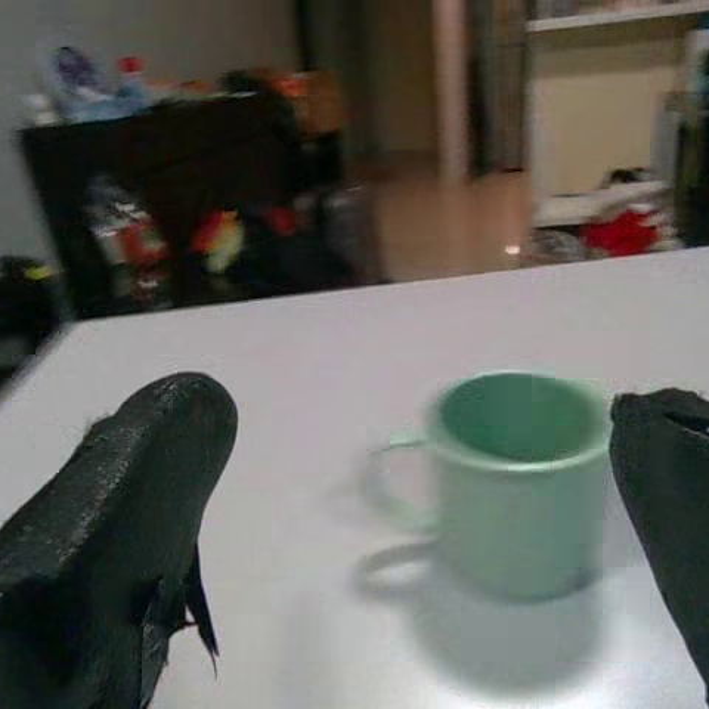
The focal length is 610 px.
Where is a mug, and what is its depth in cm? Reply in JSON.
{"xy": [514, 479], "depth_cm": 26.7}
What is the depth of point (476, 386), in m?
0.313
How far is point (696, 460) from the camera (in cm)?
7.7
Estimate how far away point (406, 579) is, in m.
0.287
